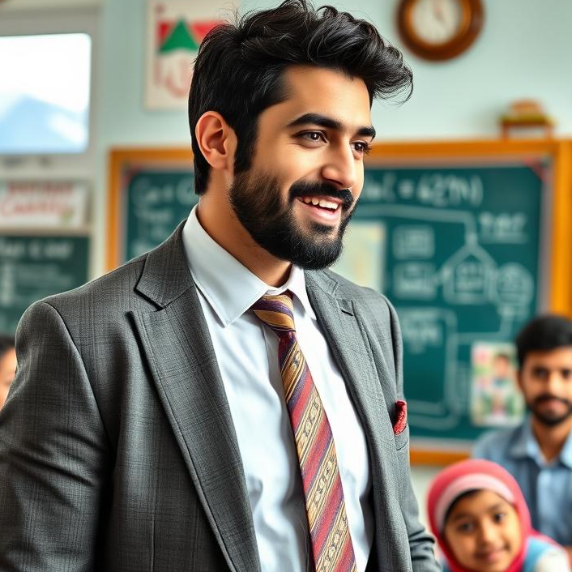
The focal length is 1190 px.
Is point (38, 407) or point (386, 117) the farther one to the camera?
point (386, 117)

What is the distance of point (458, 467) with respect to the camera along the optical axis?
2.87m

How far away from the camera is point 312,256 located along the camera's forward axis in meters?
1.51

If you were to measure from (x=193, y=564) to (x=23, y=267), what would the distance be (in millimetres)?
4212

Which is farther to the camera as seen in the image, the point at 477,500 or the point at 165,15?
the point at 165,15

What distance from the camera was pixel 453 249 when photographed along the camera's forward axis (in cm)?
476

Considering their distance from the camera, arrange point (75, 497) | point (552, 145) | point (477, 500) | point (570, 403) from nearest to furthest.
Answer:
point (75, 497)
point (477, 500)
point (570, 403)
point (552, 145)

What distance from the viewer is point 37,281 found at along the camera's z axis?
537cm

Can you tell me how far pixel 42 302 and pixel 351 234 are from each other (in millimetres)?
3420

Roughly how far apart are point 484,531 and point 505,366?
198cm

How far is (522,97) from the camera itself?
4.66 meters

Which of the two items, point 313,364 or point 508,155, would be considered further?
point 508,155

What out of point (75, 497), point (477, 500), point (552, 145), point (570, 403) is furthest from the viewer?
point (552, 145)

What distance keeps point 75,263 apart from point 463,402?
185 centimetres

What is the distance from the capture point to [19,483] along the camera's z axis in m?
1.38

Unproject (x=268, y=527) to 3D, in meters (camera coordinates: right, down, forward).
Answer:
(-0.02, 0.29, 1.44)

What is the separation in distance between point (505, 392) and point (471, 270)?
0.50 meters

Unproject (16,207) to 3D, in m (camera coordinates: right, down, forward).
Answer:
(-1.22, -0.36, 5.39)

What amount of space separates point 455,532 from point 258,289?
145 centimetres

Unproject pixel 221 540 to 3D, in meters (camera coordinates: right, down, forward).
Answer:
(-0.07, 0.30, 1.37)

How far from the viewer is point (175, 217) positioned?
16.8 ft

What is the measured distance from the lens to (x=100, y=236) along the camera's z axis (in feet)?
17.2

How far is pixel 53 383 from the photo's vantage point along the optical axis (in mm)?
1393
